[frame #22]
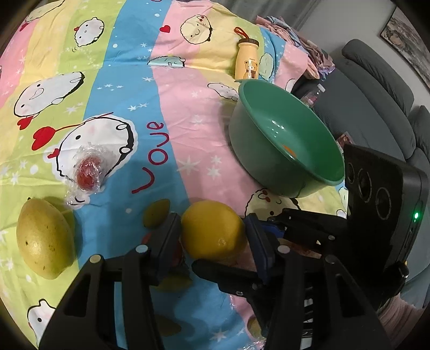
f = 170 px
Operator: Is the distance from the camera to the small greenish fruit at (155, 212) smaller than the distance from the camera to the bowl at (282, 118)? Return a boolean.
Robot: true
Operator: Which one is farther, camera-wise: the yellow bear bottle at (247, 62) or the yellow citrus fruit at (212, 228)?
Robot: yellow bear bottle
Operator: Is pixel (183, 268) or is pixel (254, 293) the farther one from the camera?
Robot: pixel (183, 268)
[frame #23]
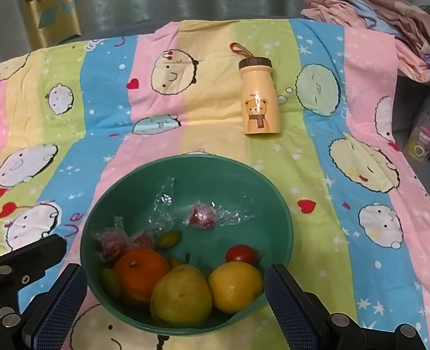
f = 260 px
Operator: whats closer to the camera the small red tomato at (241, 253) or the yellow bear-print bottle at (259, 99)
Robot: small red tomato
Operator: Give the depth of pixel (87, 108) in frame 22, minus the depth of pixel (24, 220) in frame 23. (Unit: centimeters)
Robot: -17.9
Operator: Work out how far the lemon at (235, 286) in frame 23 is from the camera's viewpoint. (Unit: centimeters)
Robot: 21.7
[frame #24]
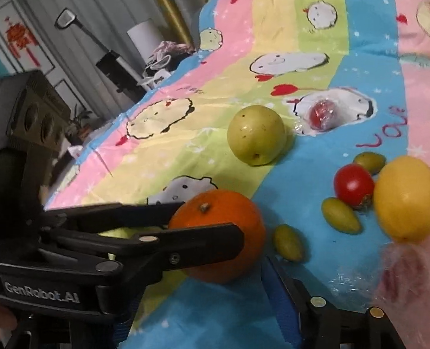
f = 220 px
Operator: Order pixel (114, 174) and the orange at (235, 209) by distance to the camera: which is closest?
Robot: orange at (235, 209)
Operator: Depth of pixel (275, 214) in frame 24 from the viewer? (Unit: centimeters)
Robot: 16.0
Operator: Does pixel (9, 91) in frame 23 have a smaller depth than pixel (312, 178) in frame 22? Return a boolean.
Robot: false
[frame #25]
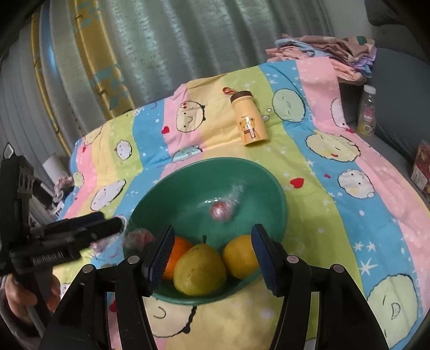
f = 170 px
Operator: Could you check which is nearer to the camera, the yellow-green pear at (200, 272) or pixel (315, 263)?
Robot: yellow-green pear at (200, 272)
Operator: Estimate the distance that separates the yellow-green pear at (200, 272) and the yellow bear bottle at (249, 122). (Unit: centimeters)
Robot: 34.8
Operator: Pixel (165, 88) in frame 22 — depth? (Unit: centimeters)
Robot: 25.1
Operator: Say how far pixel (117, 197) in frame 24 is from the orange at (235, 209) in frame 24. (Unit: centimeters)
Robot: 19.3
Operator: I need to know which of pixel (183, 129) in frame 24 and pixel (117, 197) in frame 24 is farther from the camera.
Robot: pixel (183, 129) in frame 24
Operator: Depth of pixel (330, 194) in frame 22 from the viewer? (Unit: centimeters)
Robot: 29.2
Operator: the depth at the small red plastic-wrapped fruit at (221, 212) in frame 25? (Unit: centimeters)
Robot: 25.2
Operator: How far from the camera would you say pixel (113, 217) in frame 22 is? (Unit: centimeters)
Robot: 12.2
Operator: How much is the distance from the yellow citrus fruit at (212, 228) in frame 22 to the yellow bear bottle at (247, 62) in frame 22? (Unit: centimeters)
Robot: 44.6
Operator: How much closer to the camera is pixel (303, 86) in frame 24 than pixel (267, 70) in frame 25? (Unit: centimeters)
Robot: 12.1
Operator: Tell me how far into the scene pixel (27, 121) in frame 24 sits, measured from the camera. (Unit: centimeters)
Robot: 7.5
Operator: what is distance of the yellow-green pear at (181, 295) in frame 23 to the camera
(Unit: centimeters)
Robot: 19.3
